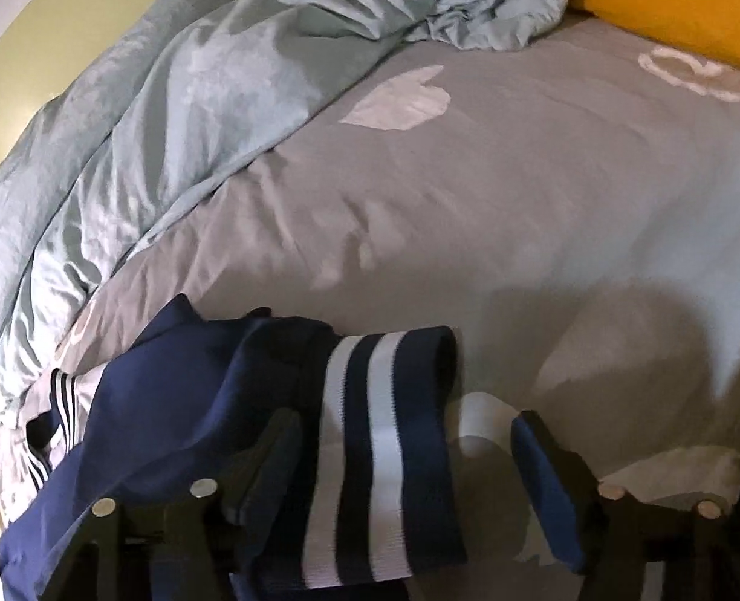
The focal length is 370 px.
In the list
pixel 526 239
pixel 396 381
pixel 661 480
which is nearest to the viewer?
pixel 661 480

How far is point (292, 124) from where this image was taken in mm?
363

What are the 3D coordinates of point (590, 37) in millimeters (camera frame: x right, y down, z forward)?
(218, -279, 262)

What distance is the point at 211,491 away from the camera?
73 mm

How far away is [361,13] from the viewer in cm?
35.7

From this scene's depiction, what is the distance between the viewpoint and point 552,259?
0.144 meters

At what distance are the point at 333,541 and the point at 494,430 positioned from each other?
6.5 cm

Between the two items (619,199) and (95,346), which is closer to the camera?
(619,199)

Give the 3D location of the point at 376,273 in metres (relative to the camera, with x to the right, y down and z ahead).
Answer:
(0.003, -0.014, 0.188)

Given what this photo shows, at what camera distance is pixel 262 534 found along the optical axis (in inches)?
3.04

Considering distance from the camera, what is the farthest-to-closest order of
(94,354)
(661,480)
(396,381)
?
1. (94,354)
2. (396,381)
3. (661,480)

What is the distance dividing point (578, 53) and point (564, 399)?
1.059ft

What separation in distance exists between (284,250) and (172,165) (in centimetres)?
22.8

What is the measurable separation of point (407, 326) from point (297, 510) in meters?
0.088

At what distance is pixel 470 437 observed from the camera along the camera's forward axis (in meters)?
0.118

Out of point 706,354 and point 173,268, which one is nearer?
point 706,354

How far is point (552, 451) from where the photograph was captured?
0.083 meters

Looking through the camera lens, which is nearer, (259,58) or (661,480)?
(661,480)

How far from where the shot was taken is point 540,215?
0.528ft

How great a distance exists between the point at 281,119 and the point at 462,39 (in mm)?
230

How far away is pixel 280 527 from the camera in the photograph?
105mm

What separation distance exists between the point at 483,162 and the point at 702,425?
178 mm

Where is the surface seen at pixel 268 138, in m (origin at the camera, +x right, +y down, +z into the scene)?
(-0.113, -0.175, 0.366)
